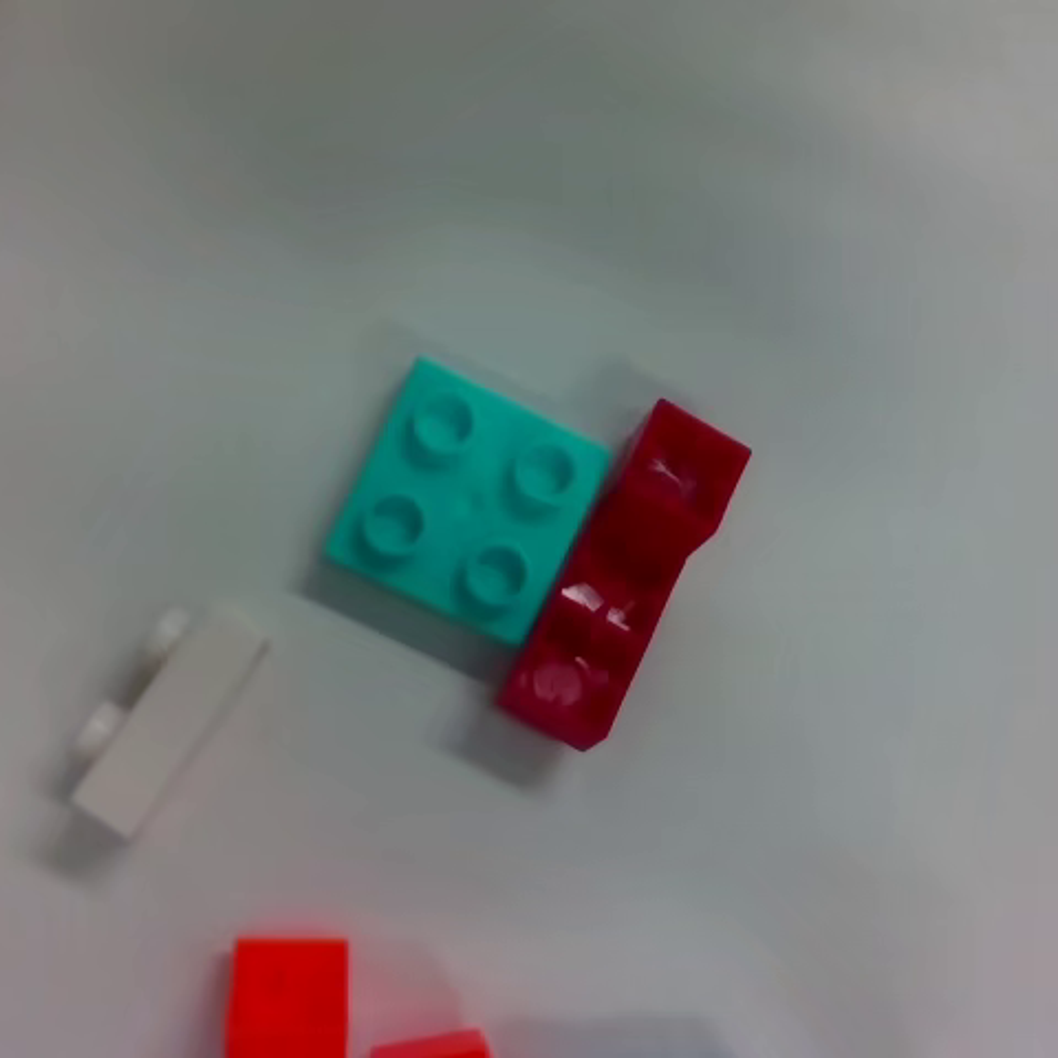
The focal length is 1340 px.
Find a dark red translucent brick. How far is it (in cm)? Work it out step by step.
Pixel: (620, 574)
Opposite edges: (543, 735), (704, 421)
Span in pixels = √((704 - 543)² + (735 - 421)²) = 353 px
Physical span ≈ 5.0 cm
Depth = focal length · physical span / span in pixels = 1340 · 5.0 / 353 = 19.0 cm
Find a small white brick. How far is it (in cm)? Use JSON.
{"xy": [168, 719], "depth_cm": 17.7}
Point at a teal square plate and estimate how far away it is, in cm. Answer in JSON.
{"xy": [466, 499], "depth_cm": 18.7}
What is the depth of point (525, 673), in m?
0.186
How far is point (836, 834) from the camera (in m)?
0.197
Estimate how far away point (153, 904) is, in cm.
18.7
